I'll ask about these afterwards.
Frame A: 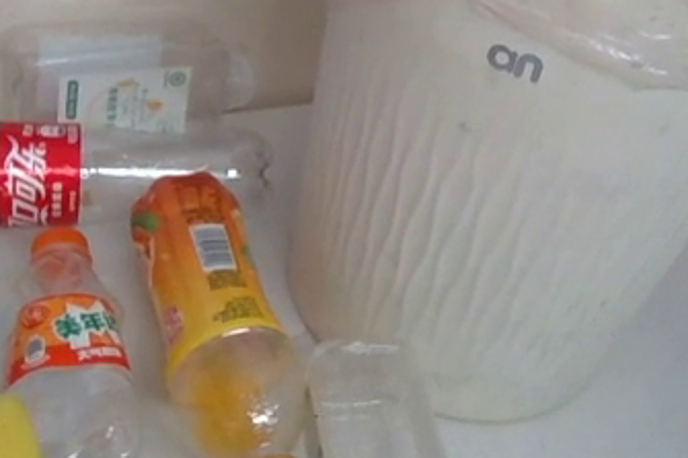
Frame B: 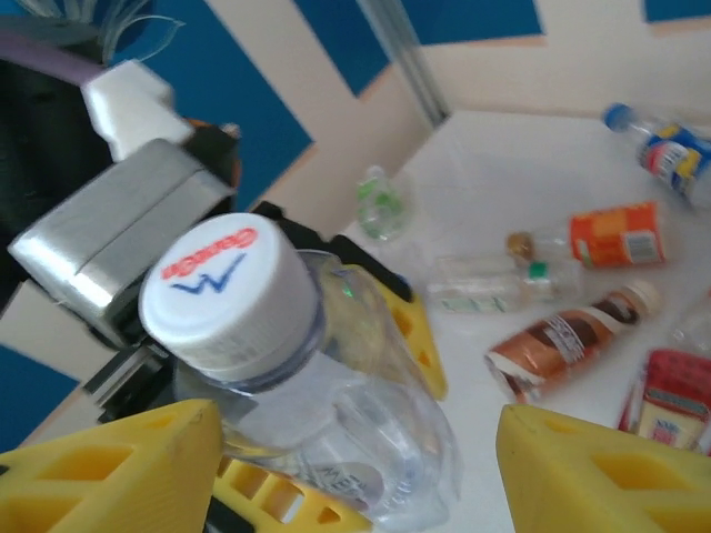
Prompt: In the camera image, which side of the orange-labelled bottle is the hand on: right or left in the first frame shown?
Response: Right

